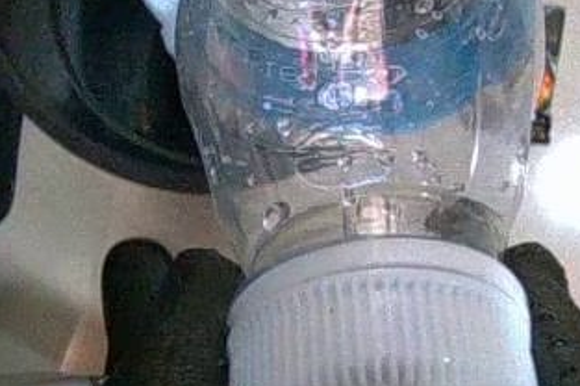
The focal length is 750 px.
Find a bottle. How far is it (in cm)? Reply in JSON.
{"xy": [358, 36], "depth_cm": 9.6}
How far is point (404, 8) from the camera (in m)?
0.10
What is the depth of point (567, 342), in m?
0.07
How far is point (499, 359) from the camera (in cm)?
6.6
